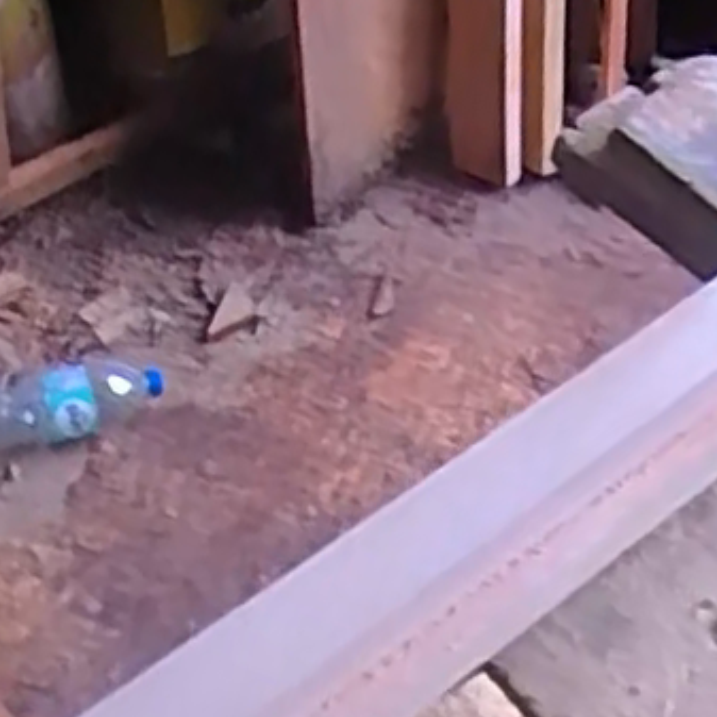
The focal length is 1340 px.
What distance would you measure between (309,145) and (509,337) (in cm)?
35.4

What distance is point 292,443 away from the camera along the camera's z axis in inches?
62.40

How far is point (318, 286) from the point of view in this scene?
5.825 feet

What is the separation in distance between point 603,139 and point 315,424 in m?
0.904

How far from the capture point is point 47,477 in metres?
1.544

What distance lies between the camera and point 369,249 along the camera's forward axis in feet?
6.063

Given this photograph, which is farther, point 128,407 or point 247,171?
point 247,171

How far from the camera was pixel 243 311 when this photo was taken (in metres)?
1.717

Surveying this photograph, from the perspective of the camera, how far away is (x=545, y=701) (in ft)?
1.915

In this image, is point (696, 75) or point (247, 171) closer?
point (696, 75)

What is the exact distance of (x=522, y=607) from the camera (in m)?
0.540

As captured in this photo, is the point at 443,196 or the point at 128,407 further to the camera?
the point at 443,196

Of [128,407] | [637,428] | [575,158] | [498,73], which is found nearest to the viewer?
[637,428]

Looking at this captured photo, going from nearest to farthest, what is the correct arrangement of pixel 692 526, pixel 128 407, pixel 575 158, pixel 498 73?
pixel 692 526 → pixel 575 158 → pixel 128 407 → pixel 498 73

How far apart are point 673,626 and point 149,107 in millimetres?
1297

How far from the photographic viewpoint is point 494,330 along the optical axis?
1.702 meters

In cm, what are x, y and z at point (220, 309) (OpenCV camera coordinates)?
(-17.8, -6.4, 171.9)

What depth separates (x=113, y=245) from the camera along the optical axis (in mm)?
1773

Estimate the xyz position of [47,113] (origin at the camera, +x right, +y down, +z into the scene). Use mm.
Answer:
(-405, -319, 1718)

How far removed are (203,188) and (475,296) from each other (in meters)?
0.396

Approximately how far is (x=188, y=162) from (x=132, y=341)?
267 millimetres

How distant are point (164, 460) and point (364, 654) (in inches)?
43.45

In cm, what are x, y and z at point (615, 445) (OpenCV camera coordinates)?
(10.2, 3.4, 53.4)
